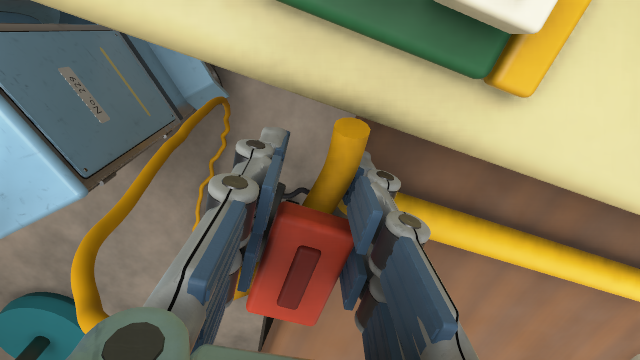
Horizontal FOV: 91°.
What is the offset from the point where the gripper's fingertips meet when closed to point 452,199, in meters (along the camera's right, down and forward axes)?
(0.090, 0.004, 0.050)

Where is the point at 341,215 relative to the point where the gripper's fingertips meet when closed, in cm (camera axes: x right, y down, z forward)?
(1.6, 0.8, 0.1)

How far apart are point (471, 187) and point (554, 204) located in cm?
5.8

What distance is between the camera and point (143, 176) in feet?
1.09

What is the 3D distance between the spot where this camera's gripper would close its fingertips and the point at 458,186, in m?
0.10

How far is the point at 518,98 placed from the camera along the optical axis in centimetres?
12.2

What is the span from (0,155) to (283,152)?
0.42 meters

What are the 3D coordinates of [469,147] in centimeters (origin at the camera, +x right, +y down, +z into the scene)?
(6.5, -1.4, 13.5)

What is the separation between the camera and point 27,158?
36.5 centimetres

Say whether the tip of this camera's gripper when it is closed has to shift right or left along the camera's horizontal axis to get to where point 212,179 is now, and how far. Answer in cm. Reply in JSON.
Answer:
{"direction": "left", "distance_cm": 2.6}

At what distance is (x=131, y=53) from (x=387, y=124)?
0.67 meters

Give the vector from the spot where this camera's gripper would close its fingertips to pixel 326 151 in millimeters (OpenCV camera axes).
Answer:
(27, -101, 862)

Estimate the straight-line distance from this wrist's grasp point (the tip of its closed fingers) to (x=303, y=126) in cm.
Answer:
84.5

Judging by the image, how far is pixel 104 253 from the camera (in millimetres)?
1165

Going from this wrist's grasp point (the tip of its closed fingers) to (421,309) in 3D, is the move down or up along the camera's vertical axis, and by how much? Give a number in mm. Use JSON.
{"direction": "down", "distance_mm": 22}

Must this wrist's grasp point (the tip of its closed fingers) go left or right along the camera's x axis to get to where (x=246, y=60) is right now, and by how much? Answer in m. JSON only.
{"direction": "left", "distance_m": 0.021}

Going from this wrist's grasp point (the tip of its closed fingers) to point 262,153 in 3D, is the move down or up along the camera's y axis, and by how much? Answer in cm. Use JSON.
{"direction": "up", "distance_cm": 1.9}

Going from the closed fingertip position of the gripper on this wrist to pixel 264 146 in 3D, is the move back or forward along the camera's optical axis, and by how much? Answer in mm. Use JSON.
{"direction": "back", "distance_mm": 24}

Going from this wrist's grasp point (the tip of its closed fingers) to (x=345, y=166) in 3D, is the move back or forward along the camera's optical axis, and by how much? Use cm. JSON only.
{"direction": "back", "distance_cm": 2.7}

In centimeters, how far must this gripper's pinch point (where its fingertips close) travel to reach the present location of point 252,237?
3.8
